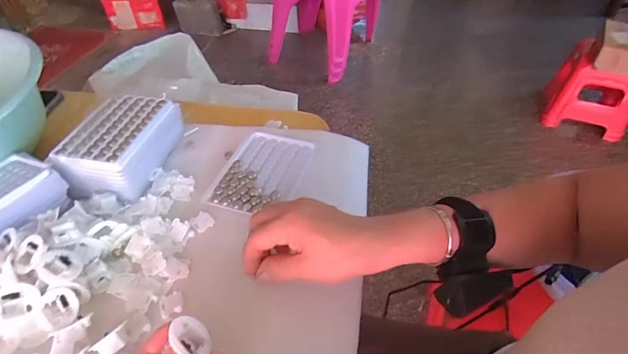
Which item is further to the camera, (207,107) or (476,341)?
(207,107)

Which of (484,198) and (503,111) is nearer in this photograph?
(484,198)

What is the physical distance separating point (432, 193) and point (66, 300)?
1256 mm

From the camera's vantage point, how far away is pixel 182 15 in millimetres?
2436

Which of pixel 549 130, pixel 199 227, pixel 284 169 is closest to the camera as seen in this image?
pixel 199 227

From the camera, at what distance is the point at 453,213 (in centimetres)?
33.1

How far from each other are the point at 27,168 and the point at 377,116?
149.2 cm

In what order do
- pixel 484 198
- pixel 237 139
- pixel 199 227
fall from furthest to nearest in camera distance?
pixel 237 139 → pixel 199 227 → pixel 484 198

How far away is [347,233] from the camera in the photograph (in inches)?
11.90

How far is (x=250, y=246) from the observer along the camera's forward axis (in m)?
0.319

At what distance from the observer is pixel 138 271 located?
13.53 inches

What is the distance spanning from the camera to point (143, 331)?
309 millimetres

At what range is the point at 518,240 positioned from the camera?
342 millimetres

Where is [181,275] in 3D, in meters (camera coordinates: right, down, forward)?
(-0.124, 0.092, 0.346)

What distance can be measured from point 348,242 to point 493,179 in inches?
52.14

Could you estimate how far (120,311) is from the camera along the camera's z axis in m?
0.322

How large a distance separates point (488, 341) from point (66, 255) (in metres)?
0.441

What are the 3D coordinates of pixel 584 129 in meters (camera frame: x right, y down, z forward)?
(1.197, -0.209, 1.640)

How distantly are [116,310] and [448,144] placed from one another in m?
1.487

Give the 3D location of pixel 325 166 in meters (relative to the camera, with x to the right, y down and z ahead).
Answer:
(0.014, -0.013, 0.455)

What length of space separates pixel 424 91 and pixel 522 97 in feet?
1.459

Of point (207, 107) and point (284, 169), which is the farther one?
point (207, 107)

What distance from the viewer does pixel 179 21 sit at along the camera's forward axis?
8.148ft
